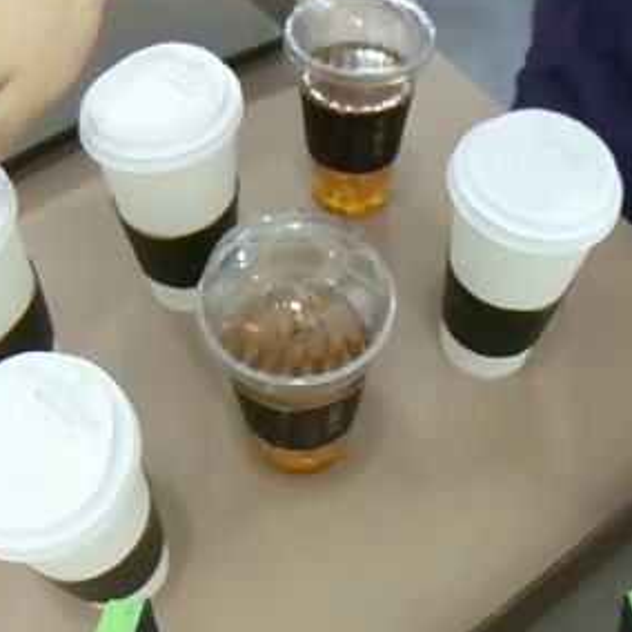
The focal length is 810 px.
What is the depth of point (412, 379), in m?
0.52
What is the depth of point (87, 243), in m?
0.55
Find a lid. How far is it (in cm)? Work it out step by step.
Position in the image: (537, 183)
Edges: (448, 181), (619, 181)
Span in the image = 619 - 448 = 171 px
True span ~ 8.7 cm
Depth = focal length * true span / span in the image = 810 * 8.7 / 171 = 41.2 cm
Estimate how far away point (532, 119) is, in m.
0.41
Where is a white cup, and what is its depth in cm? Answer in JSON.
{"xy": [41, 484], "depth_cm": 29.0}
